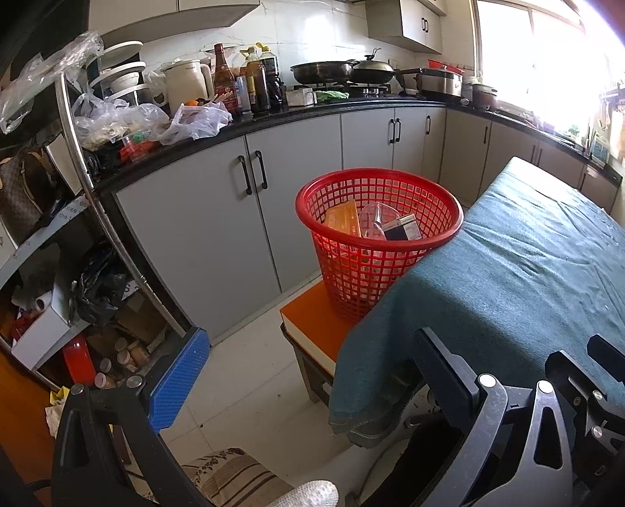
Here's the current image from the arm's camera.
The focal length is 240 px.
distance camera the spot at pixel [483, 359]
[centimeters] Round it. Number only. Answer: 14
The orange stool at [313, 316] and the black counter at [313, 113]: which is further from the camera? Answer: black counter
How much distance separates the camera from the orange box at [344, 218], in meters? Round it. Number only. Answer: 0.31
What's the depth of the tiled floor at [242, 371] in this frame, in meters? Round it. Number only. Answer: 0.84
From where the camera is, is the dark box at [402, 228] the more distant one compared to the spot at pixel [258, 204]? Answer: no
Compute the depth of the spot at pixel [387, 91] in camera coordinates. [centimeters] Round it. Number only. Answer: 113
